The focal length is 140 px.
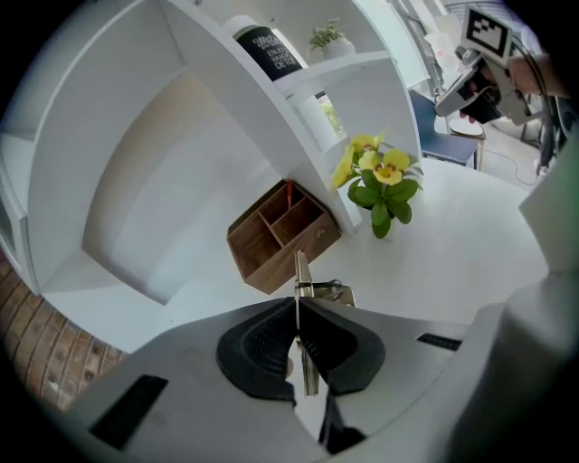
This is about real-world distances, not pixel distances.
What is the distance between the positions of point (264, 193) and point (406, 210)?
421 millimetres

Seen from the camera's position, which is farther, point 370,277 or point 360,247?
point 360,247

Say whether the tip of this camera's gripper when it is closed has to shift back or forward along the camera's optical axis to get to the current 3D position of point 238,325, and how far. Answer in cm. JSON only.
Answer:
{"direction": "back", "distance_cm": 4.8}

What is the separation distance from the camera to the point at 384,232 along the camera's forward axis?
0.143 metres

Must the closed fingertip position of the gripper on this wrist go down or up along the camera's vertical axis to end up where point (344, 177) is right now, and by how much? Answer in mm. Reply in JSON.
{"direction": "up", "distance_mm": 117}

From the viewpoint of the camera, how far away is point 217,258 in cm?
43.2

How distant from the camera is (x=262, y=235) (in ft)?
1.012

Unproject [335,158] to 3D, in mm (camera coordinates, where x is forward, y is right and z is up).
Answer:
(402, 138, 235)

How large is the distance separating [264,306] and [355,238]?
7.88 inches

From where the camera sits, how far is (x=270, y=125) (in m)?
0.158

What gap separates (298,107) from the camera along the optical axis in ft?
1.198

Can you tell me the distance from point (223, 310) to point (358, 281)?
1.074 ft

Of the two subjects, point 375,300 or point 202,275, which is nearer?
point 375,300

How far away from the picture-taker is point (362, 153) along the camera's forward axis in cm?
14.5

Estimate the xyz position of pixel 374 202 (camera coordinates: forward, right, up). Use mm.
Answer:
(135, 89, 32)

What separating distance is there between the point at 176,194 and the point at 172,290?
40.1 centimetres

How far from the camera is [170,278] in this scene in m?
0.421

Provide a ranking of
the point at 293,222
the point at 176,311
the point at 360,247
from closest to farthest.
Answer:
the point at 360,247 → the point at 293,222 → the point at 176,311

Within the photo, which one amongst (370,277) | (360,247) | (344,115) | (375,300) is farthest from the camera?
(344,115)

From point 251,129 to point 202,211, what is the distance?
30.1 centimetres

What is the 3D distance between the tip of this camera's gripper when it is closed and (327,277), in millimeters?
123

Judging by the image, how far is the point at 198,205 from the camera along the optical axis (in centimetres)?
38.5

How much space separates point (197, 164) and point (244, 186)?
0.163 m

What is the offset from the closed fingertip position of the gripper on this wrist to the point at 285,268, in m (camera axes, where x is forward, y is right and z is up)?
(0.132, -0.021, -0.013)

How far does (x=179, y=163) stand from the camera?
0.308 m

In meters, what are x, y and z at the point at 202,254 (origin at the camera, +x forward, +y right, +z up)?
(0.451, -0.335, -0.087)

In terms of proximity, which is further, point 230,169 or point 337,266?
point 230,169
